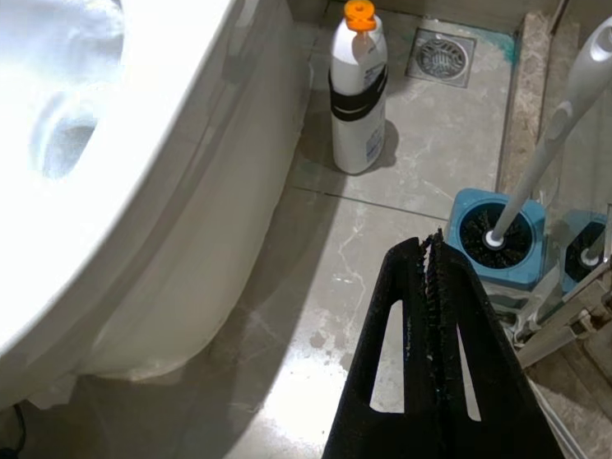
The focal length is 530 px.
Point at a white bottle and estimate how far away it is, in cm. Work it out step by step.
Location: (357, 85)
Opposite edges: (329, 85), (385, 87)
Span in pixels = √((385 − 329)² + (87 − 85)²) = 56 px
Physical span ≈ 6.7 cm
Distance from the camera = focal length × physical span ÷ span in pixels = 530 × 6.7 ÷ 56 = 63.4 cm
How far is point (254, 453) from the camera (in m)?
0.646
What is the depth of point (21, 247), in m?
0.302
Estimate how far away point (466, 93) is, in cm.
83.4
